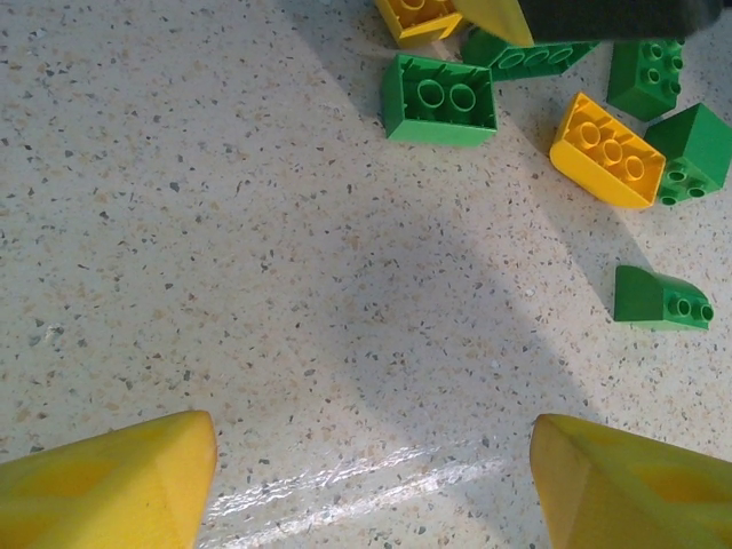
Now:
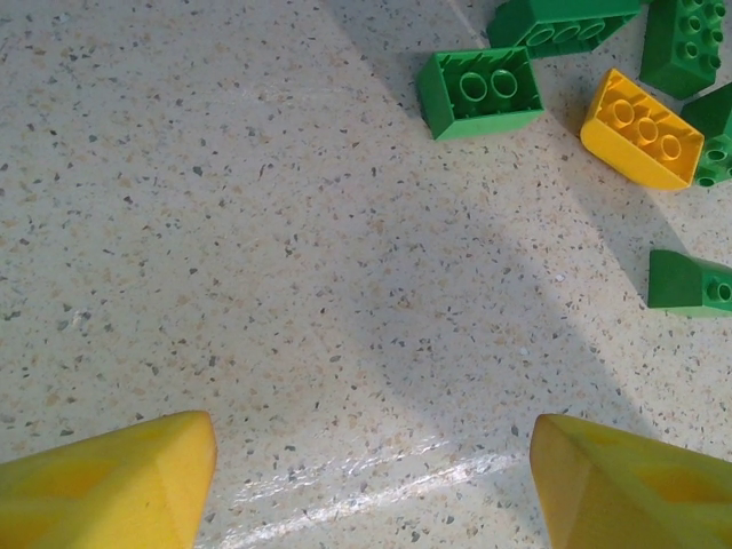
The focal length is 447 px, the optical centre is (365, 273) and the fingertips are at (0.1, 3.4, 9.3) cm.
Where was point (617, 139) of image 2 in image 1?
[584, 160]
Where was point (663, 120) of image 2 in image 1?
[627, 142]
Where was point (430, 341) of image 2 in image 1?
[403, 354]
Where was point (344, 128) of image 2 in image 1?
[321, 146]
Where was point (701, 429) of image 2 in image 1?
[664, 438]
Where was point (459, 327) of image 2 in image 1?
[431, 341]
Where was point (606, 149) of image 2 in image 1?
[574, 168]
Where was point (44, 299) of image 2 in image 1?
[16, 314]
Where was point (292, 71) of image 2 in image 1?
[269, 89]
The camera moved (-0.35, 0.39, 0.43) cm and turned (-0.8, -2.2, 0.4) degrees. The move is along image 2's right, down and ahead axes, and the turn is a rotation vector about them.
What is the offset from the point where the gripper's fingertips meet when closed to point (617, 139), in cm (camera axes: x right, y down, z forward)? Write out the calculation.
In image 1: (584, 160)
Lens distortion: small, but the parallax is too slight for a reliable depth
Estimated depth ≈ 21.1 cm
Right of the camera = (x - centre x) · depth / focal length = (617 - 365) · 21.1 / 447 = 11.9 cm
Down from the camera = (y - centre y) · depth / focal length = (139 - 273) · 21.1 / 447 = -6.3 cm
From the fingertips = (right, down, depth) - fingertips = (11.9, -6.3, 21.1) - (0.1, 3.4, 9.3) = (11.8, -9.7, 11.8) cm
Between the fingers? no
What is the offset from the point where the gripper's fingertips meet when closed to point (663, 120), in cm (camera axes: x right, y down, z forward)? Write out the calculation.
In image 1: (627, 142)
Lens distortion: small, but the parallax is too slight for a reliable depth
Estimated depth ≈ 22.4 cm
Right of the camera ≈ 15.2 cm
Down from the camera ≈ -7.8 cm
From the fingertips = (right, down, depth) - fingertips = (15.2, -7.8, 22.4) - (0.1, 3.4, 9.3) = (15.1, -11.2, 13.1) cm
Between the fingers? no
